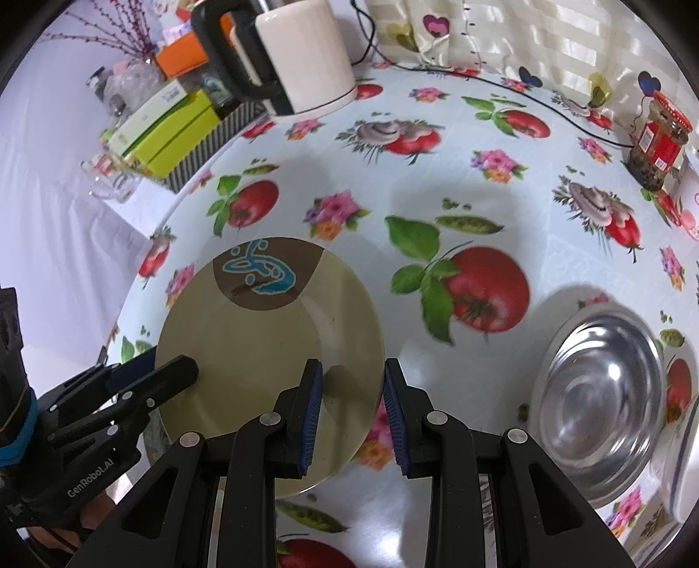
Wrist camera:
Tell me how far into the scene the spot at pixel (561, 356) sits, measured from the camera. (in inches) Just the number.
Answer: 4.9
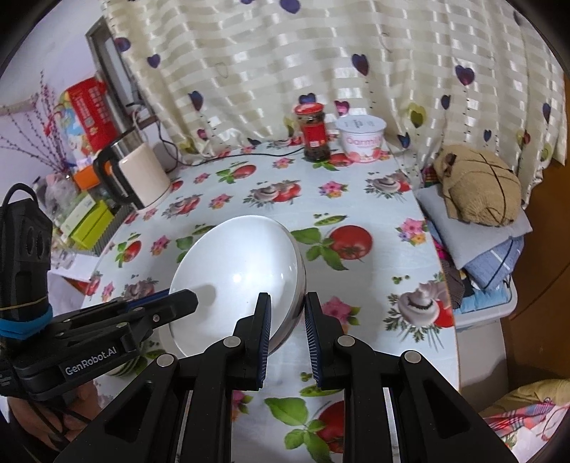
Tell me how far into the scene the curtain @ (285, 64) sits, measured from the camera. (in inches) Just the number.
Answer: 15.6
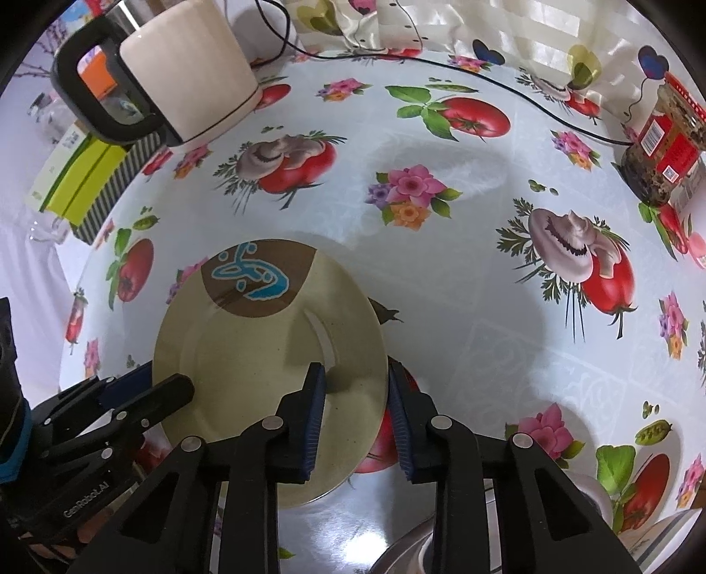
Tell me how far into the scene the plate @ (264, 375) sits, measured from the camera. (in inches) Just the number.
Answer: 5.3
